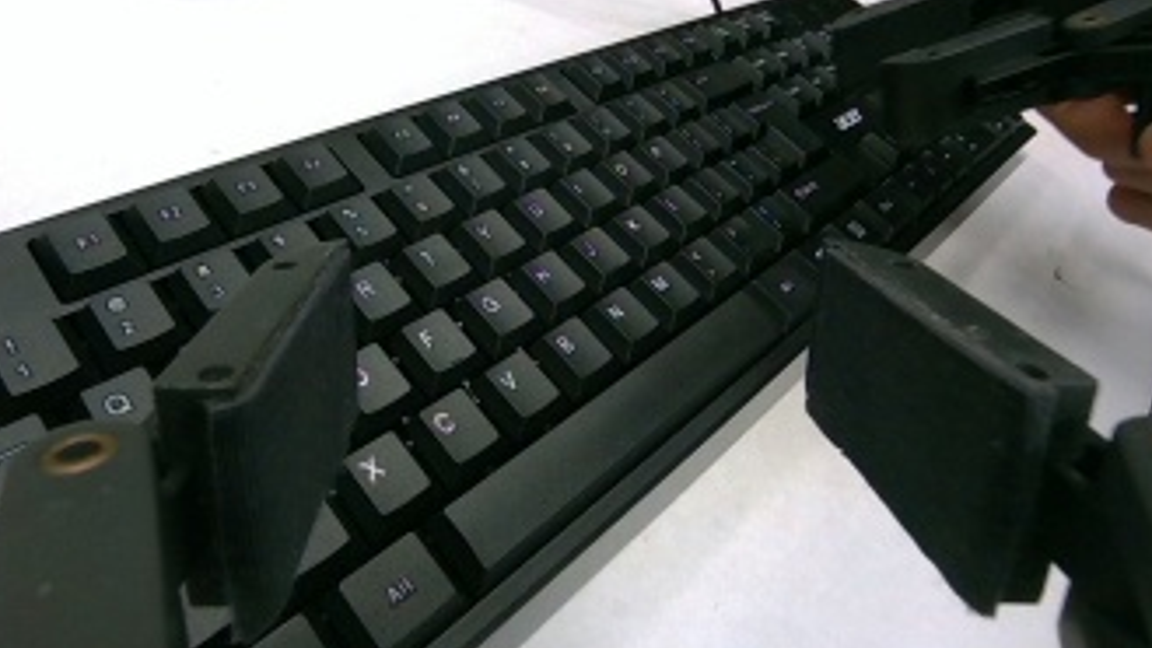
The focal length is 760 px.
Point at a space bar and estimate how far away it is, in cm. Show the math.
Pixel: (544, 488)
Opposite edges: (589, 404), (631, 460)
Size in pixels = √((631 - 589)² + (460 - 404)²) = 70 px
Physical size ≈ 1.5 cm
Distance from the camera = focal length × physical size / size in pixels = 760 × 1.5 / 70 = 16.3 cm
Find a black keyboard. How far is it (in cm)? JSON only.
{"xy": [583, 211], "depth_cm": 21.9}
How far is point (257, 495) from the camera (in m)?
0.072
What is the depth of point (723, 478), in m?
0.195
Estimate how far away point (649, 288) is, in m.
0.205
